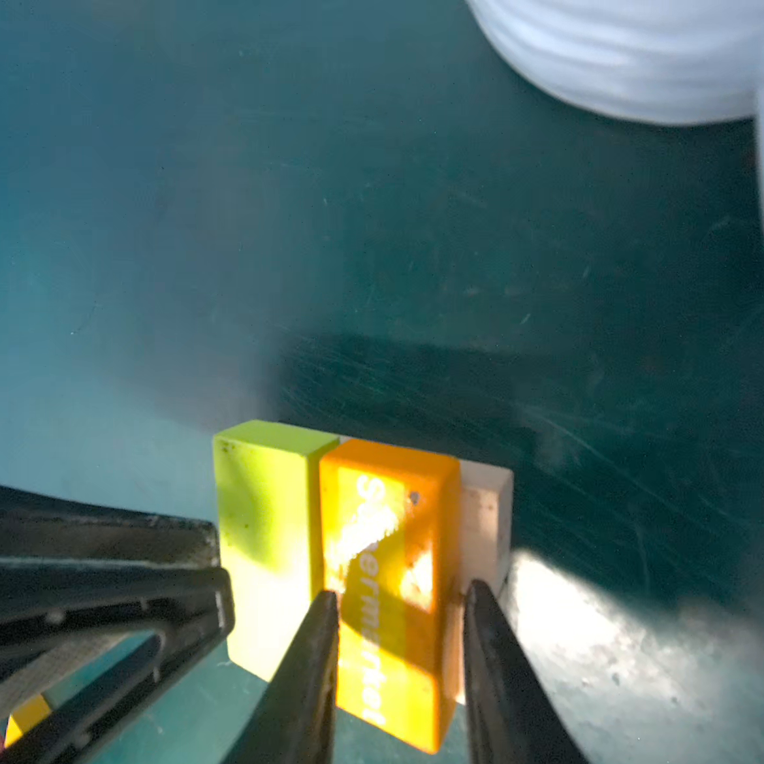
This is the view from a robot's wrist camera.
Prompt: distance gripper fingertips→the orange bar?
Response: 1.1 inches

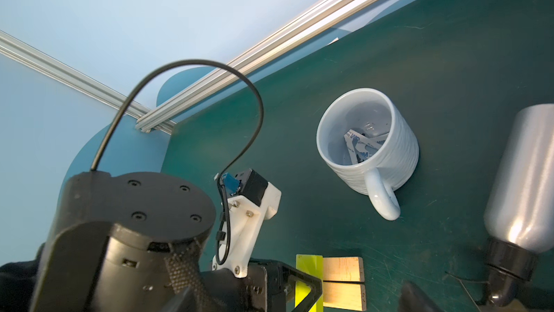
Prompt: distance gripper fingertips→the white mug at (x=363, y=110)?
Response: 9.7 inches

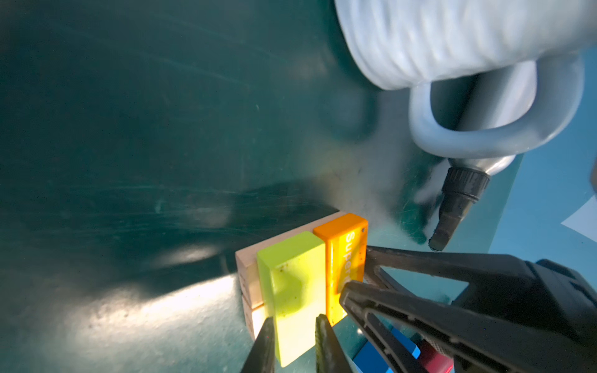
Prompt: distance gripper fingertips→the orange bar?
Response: 1.8 inches

